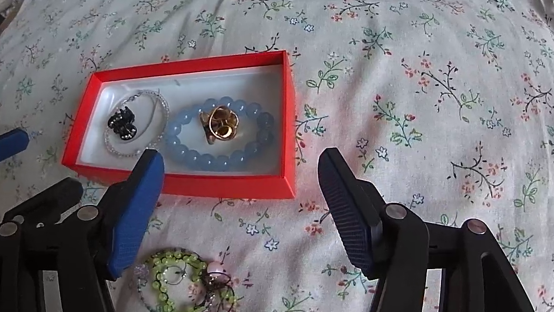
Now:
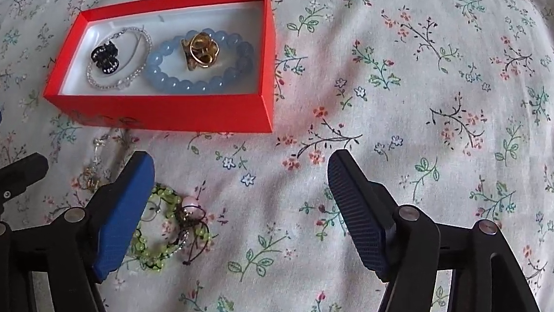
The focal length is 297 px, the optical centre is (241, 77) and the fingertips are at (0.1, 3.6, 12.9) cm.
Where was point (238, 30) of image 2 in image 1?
[257, 97]
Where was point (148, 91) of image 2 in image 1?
[169, 163]
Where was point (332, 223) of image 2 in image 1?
[353, 283]
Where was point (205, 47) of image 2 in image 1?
[224, 119]
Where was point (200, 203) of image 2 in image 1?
[225, 268]
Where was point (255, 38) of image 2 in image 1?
[274, 107]
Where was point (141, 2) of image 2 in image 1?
[155, 65]
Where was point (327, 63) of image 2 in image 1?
[348, 122]
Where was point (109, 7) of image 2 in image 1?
[123, 69]
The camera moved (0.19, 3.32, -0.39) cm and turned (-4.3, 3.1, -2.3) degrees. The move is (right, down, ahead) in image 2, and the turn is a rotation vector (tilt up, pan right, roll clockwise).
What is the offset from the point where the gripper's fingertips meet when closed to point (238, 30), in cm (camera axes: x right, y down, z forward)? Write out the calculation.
Same point in image 1: (257, 97)
Lens distortion: small
Corrected for the turn = (257, 97) rotated by (4.3, -3.1, 2.3) degrees = (241, 75)
Disparity in y = 75 - 30 = 45 px
Pixels from centre = 75 - 77 = -2 px
Depth = (focal length * move down - pixels from centre * move ahead) / disparity = (297 * 3.32 - (-2) * (-0.39)) / 45 = (986.04 - 0.78) / 45 = 985.26 / 45 = 21.9 cm
Right of the camera ≈ -0.3 cm
Down from the camera ≈ -3.6 cm
From the fingertips = (right, down, depth) - fingertips = (-0.3, -3.6, 21.9) - (0.1, 3.6, 12.9) = (-0.4, -7.2, 9.0) cm
Between the fingers? no
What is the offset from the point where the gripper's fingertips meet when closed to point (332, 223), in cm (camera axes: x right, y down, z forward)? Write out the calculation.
Same point in image 1: (353, 283)
Lens distortion: too large to triangulate
Estimated depth ≈ 17.2 cm
Right of the camera ≈ 5.9 cm
Down from the camera ≈ 9.5 cm
From the fingertips = (right, down, depth) - fingertips = (5.9, 9.5, 17.2) - (0.1, 3.6, 12.9) = (5.8, 5.9, 4.3) cm
Between the fingers? no
